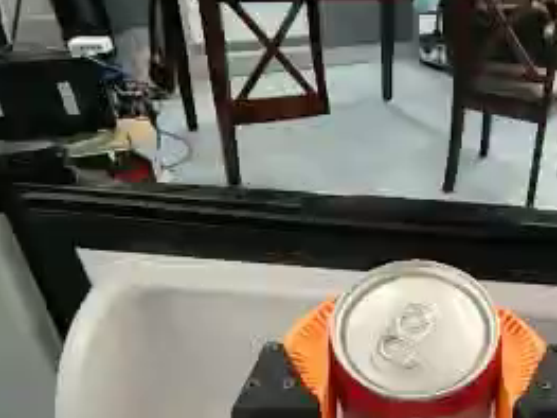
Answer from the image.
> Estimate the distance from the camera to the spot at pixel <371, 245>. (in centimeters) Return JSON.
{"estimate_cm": 23.8}
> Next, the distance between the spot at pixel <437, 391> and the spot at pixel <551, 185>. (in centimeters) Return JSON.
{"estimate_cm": 204.2}
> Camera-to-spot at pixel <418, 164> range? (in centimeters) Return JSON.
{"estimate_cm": 217.5}
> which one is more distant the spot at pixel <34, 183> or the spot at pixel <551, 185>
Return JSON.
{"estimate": "spot at pixel <551, 185>"}
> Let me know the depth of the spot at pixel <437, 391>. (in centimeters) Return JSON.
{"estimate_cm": 13.9}
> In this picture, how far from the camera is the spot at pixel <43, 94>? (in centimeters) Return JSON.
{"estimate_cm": 150.4}
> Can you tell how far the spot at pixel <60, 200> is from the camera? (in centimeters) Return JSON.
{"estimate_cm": 28.3}
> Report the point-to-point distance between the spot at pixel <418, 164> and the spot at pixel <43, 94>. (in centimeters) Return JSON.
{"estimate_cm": 135.4}
